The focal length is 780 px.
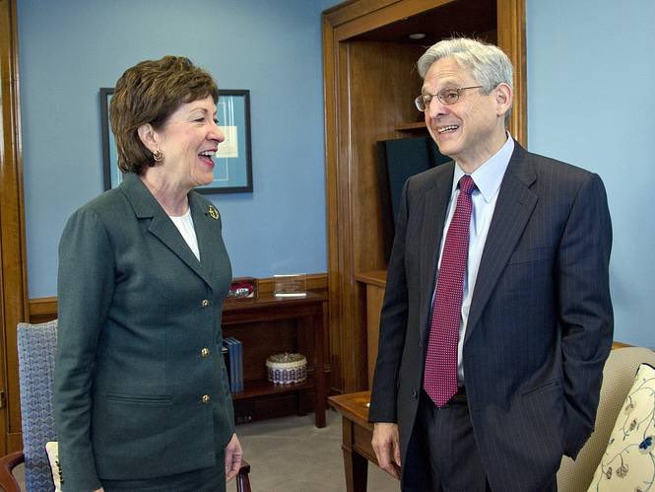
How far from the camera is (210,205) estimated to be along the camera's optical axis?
2.00 metres

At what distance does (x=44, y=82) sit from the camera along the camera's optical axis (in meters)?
4.04

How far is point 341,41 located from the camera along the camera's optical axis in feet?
15.2

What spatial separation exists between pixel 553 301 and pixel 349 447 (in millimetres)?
1488

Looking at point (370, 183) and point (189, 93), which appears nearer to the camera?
point (189, 93)

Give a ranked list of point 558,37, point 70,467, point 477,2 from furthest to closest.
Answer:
point 477,2, point 558,37, point 70,467

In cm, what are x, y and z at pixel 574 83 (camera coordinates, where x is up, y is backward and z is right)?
(61, -296, 93)

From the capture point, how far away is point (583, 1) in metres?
2.89

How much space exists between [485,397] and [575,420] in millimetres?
191

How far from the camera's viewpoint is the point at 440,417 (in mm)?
1719

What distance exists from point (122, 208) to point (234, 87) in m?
2.95

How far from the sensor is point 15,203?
13.0ft

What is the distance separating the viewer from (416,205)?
1902mm

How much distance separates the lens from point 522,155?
1.76 m

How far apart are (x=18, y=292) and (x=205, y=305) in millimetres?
2590

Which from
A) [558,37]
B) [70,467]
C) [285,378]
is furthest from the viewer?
[285,378]

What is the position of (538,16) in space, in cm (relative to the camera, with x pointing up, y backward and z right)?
(91, -311, 83)

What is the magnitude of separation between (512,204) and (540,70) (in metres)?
1.63

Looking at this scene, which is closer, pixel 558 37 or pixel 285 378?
pixel 558 37

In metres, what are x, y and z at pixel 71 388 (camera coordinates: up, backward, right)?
(-0.29, -1.59, -0.52)

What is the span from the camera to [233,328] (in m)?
4.61

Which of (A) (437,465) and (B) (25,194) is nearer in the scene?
(A) (437,465)

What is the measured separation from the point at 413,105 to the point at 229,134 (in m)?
1.16
